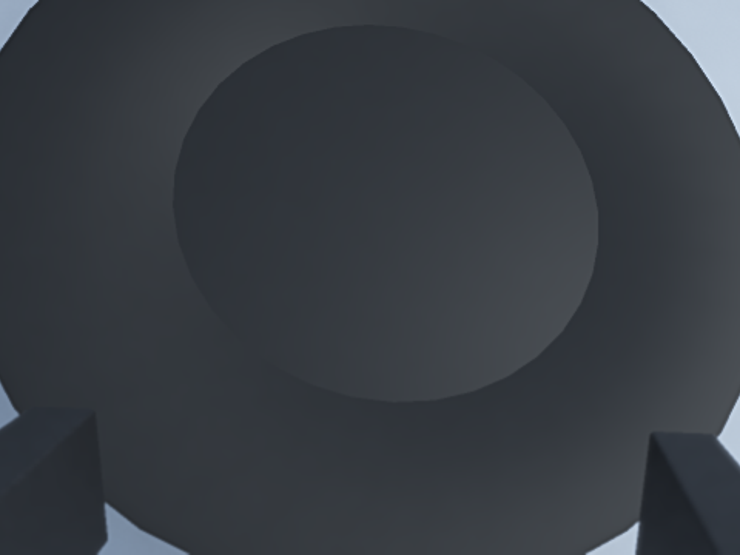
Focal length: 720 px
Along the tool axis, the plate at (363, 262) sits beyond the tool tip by 83mm.
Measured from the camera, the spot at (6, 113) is 164mm away.
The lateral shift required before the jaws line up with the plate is 11mm left.
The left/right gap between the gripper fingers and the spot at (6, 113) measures 91mm left.
